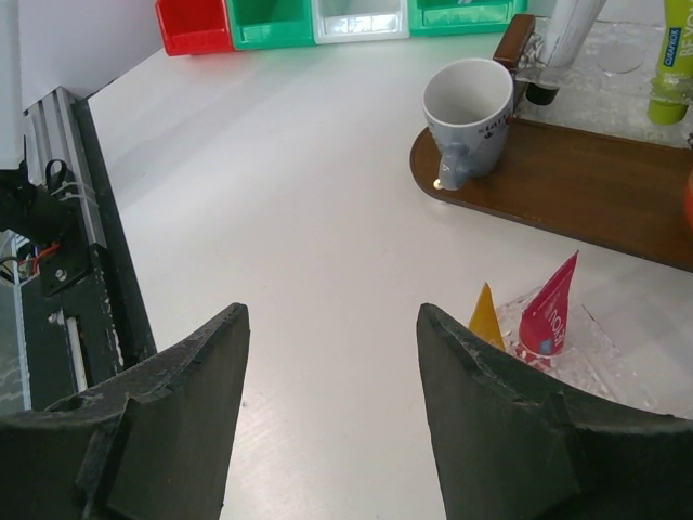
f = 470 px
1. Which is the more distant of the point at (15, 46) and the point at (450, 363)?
The point at (15, 46).
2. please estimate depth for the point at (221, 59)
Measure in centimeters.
66.8 centimeters.
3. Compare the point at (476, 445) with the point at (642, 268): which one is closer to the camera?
The point at (476, 445).
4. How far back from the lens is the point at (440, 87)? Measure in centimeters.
38.0 centimeters.
